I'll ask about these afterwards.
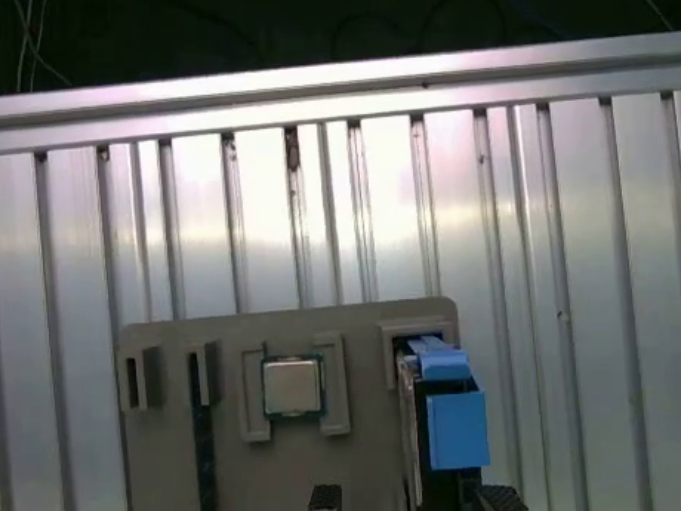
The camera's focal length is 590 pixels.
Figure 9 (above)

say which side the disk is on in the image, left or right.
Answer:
Right
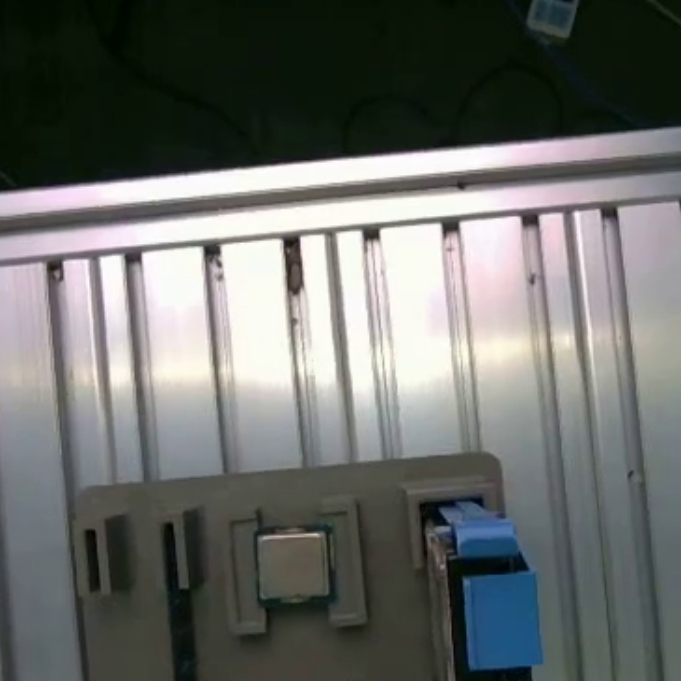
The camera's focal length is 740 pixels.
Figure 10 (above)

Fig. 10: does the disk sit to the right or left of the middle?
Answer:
Right
